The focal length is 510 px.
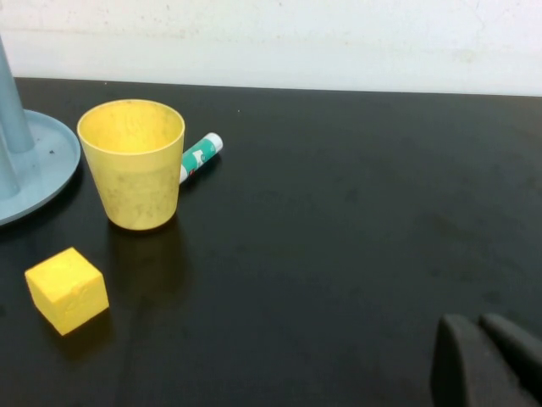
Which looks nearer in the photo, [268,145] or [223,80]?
[268,145]

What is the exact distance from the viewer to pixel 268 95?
1.971 feet

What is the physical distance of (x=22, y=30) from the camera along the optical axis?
0.561 m

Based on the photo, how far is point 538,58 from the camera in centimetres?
64.1

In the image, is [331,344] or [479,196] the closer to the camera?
[331,344]

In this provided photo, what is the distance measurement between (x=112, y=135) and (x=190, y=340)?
6.87 inches

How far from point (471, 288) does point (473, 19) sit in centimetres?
36.3

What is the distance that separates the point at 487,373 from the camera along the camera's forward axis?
0.282 feet

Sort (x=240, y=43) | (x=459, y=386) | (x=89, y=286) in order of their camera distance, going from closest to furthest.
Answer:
(x=459, y=386) → (x=89, y=286) → (x=240, y=43)

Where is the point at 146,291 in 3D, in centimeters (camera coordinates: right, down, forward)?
(-8.3, 5.7, 36.1)

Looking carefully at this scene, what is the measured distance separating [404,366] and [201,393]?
0.130 metres

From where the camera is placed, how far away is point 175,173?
0.393 meters

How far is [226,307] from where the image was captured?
35.6cm

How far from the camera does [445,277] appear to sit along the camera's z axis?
15.57 inches

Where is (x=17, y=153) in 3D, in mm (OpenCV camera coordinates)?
(-222, -52, 464)

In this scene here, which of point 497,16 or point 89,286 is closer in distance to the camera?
point 89,286

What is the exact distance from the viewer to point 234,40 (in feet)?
1.937

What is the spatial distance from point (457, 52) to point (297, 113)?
219 mm

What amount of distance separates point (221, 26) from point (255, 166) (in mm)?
193

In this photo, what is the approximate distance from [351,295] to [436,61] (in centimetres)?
38.4

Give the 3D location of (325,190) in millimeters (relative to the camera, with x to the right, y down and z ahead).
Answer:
(56, -19, 468)

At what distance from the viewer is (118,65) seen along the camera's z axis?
0.597 m

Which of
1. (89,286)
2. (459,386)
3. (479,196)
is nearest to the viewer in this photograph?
(459,386)
